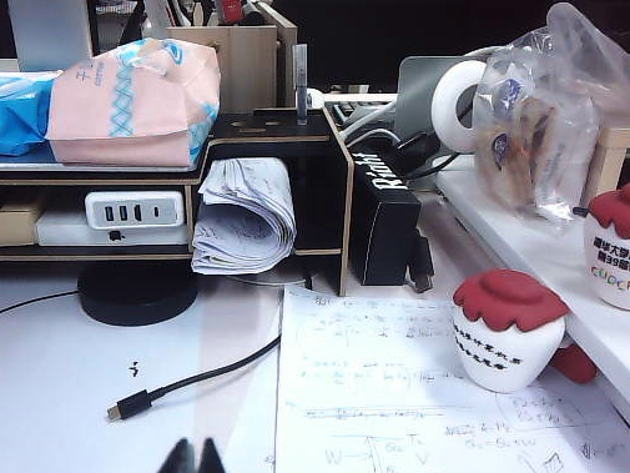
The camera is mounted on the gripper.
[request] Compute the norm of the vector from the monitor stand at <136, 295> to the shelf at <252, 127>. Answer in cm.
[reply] 20.5 cm
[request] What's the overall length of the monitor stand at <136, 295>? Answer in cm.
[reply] 9.4 cm
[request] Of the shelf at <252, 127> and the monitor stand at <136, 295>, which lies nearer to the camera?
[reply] The monitor stand
